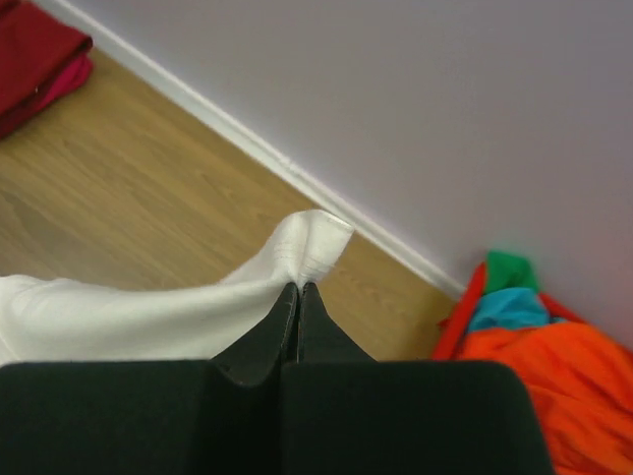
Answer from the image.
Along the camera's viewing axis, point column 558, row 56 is 0.273 metres out.
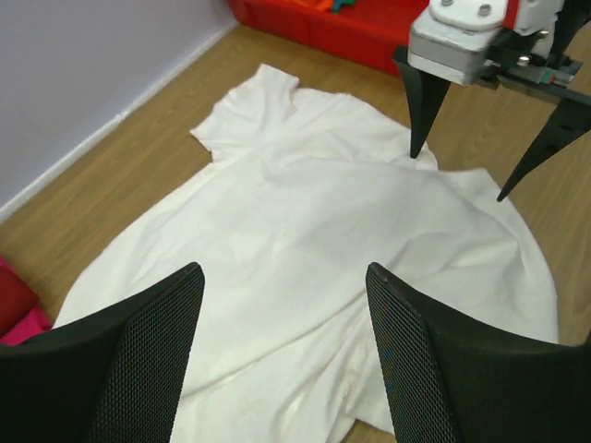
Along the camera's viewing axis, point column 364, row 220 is 0.421 metres out.
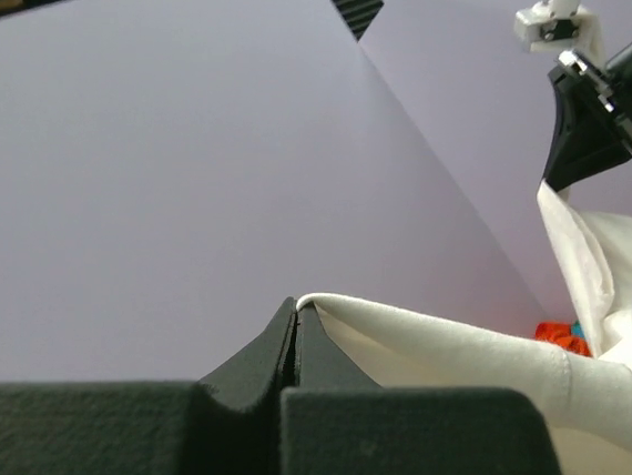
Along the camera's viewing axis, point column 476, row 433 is 0.031 metres out.
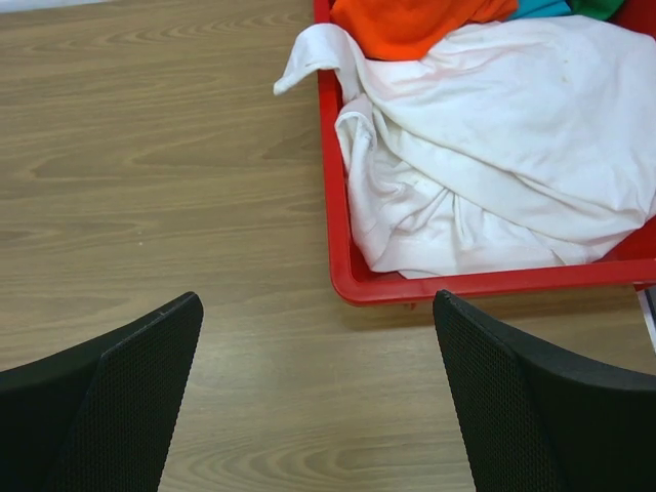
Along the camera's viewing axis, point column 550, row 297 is 0.323 metres out.
